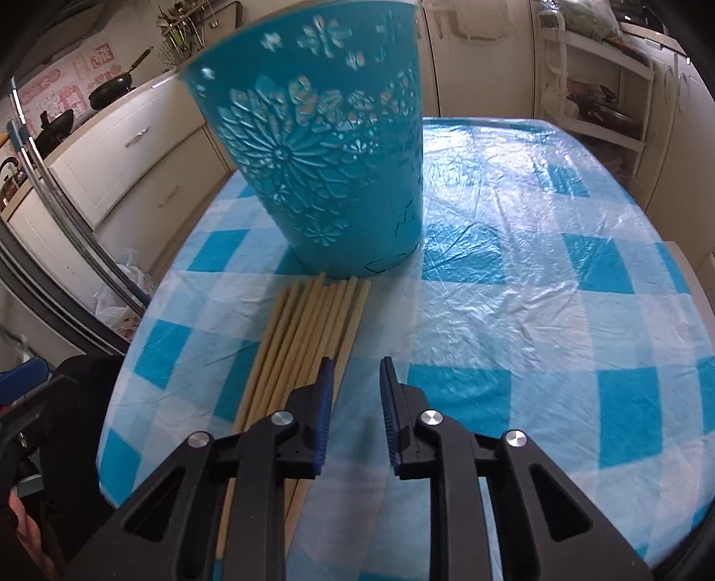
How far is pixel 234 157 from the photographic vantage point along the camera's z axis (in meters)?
0.118

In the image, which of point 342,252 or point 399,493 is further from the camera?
point 342,252

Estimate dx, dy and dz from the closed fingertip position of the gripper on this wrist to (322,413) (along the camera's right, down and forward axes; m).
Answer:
(-0.013, 0.002, -0.042)

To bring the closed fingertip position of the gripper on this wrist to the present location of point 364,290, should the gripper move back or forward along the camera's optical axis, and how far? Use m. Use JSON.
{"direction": "forward", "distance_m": 0.046}

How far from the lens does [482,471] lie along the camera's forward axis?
2.56 inches

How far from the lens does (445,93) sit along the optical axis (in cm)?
74.2

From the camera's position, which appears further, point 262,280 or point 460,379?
point 262,280

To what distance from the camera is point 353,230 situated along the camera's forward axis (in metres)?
0.148

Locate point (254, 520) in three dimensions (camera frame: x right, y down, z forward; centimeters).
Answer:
(-2.2, 4.7, 4.1)

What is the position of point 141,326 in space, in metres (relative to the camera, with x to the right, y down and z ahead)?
(-0.211, 0.026, 0.207)

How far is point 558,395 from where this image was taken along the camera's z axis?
0.108 metres

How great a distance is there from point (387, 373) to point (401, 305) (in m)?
0.062

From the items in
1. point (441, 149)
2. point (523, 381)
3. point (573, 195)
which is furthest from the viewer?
point (441, 149)

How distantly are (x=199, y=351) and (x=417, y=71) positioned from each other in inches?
8.80

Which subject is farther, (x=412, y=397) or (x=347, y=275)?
(x=347, y=275)

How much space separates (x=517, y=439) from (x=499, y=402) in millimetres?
59

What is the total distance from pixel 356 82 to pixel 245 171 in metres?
0.073

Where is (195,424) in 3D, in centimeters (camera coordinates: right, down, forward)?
(-10.5, 8.1, 14.2)

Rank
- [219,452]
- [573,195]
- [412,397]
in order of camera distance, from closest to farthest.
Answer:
[219,452] → [412,397] → [573,195]

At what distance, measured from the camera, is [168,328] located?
0.197m

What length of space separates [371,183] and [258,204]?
0.192 metres

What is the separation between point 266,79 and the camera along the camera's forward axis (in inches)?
2.86

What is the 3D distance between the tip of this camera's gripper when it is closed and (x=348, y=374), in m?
0.018

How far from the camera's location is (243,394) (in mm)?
149

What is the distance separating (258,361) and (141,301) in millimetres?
560

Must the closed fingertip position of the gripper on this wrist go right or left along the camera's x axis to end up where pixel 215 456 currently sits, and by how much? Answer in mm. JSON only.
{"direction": "left", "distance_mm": 43}

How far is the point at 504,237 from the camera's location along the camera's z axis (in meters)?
0.177
